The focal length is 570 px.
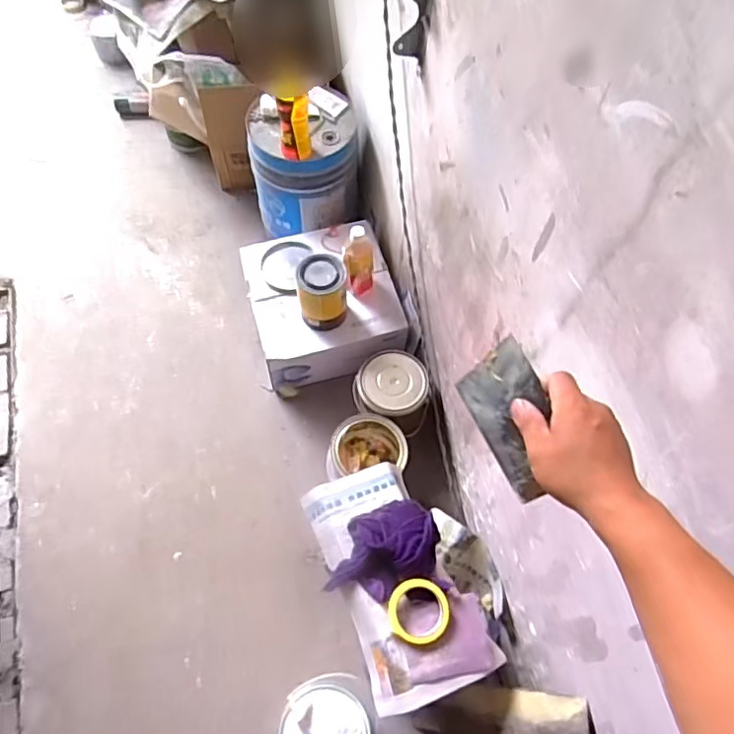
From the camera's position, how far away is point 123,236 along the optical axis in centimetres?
160.0

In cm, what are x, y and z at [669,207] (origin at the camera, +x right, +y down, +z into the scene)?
(26.3, -13.8, 50.6)

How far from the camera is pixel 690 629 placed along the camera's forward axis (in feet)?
1.156

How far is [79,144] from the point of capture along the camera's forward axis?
5.832 ft

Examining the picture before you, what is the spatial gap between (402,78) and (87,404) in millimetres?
994

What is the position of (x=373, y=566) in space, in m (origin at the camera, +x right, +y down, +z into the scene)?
(0.010, 0.333, 0.949)

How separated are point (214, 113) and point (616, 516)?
148.1cm

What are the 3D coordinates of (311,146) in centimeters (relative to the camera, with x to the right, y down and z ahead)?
(-12.6, -49.7, 130.7)

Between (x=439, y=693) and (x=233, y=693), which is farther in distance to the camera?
(x=233, y=693)

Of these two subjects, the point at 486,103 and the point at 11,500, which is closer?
the point at 486,103

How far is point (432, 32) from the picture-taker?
92.9 cm

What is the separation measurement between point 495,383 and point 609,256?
202 mm

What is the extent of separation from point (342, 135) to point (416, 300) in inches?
17.41

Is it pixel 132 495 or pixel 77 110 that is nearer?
pixel 132 495

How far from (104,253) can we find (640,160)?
1.422 meters

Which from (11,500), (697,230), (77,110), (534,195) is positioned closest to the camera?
(697,230)

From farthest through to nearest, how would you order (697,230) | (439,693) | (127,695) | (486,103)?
1. (127,695)
2. (439,693)
3. (486,103)
4. (697,230)

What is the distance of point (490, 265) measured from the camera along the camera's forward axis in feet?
2.882

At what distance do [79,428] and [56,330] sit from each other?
0.943 ft

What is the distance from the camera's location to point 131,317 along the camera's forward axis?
1476 millimetres

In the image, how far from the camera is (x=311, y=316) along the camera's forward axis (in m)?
1.248

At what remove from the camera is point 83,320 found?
4.756ft

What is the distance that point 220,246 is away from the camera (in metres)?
1.585
